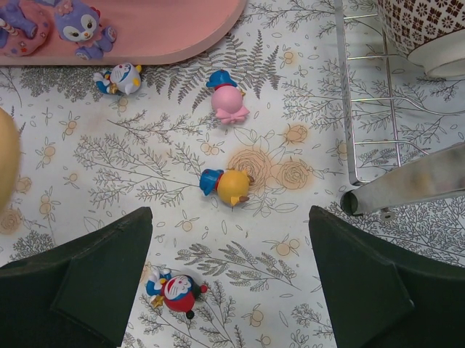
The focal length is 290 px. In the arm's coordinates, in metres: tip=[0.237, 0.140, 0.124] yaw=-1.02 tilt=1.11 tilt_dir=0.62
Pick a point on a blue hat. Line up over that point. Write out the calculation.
Blue hat: pixel (220, 77)
Going straight down, the gripper lands at: (249, 226)
Offset right in the picture: about -0.023 m
Offset up in the picture: about 0.136 m
Picture right, in the arm's axes = (cos(yaw), sin(yaw)) = (cos(-1.02), sin(-1.02)) = (0.523, -0.852)
Picture up, in the arm's axes = (-sin(yaw), cos(yaw)) = (0.852, 0.523)
Move = offset right * picture right + offset up * picture up = -0.023 * (0.523, -0.852) + 0.136 * (0.852, 0.523) = (0.104, 0.091) m
Goal = tip + move = (0.237, 0.140) + (0.104, 0.091) = (0.341, 0.231) m
Length of the move = sqrt(0.104^2 + 0.091^2) = 0.138 m
Already lined up (within 0.02 m)? 0.138 >= 0.02, so no
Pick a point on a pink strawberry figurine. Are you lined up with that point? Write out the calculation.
Pink strawberry figurine: pixel (228, 97)
Going straight down, the gripper lands at: (249, 226)
Offset right in the picture: about -0.016 m
Offset up in the picture: about 0.114 m
Picture right, in the arm's axes = (cos(yaw), sin(yaw)) = (cos(-1.02), sin(-1.02)) = (0.523, -0.852)
Picture up, in the arm's axes = (-sin(yaw), cos(yaw)) = (0.852, 0.523)
Move = offset right * picture right + offset up * picture up = -0.016 * (0.523, -0.852) + 0.114 * (0.852, 0.523) = (0.089, 0.073) m
Goal = tip + move = (0.237, 0.140) + (0.089, 0.073) = (0.326, 0.213) m
Length of the move = sqrt(0.089^2 + 0.073^2) = 0.115 m
Lined up (within 0.02 m)? 0.115 >= 0.02, so no
